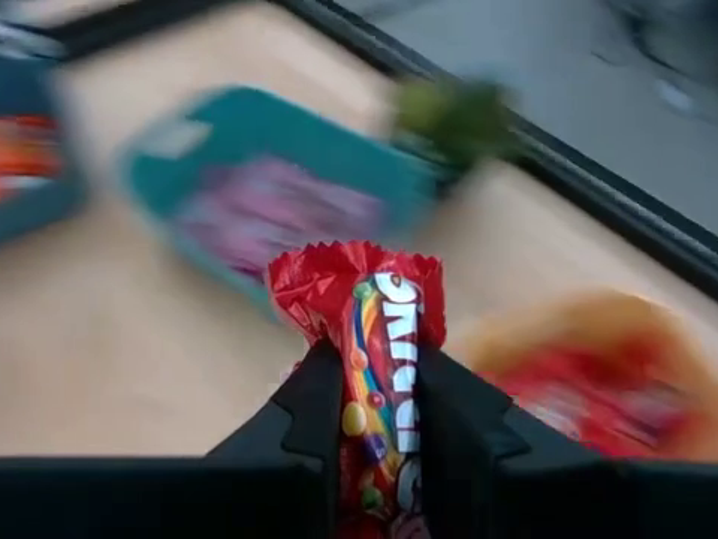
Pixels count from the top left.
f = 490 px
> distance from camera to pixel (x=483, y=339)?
28.4 cm
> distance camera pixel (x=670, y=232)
42.1 cm
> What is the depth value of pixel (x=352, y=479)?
8.0 cm
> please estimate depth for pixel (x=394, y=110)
41.2 cm
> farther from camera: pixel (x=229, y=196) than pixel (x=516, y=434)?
yes
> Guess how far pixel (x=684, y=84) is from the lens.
210.8 cm
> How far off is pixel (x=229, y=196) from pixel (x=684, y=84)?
237.4 cm
